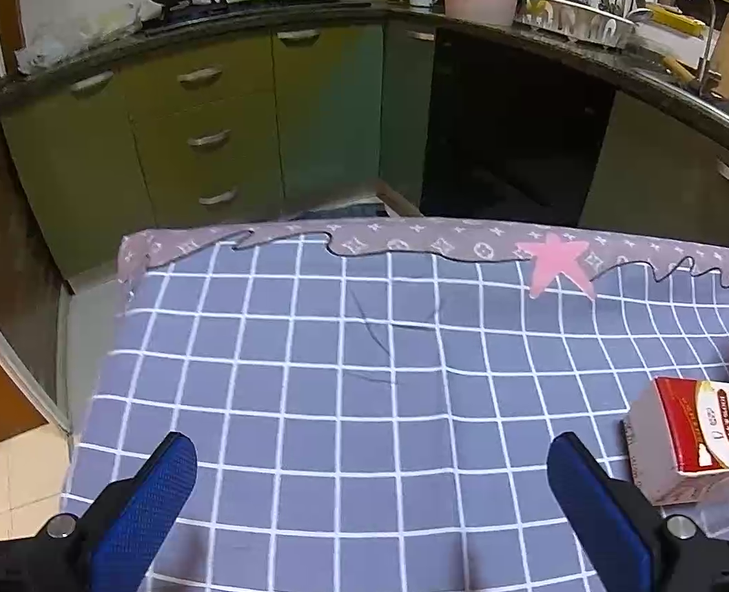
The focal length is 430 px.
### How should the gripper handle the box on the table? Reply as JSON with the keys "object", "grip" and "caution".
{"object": "red and white box", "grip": "close the fingers on two opposite sides", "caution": "squeeze gently so the box is not crushed"}

### Estimate the camera's range to the point at [395, 447].
Maybe 17.8cm.

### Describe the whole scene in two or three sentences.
A gripper with two dark, blue-padded fingers reaches over a table covered by a blue-grey cloth with a white grid and a patterned border with a pink star. A red and white box sits at the right side of the table. Behind it is a kitchen with green cabinets and a dark countertop holding various items.

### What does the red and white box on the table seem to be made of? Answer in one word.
Cardboard

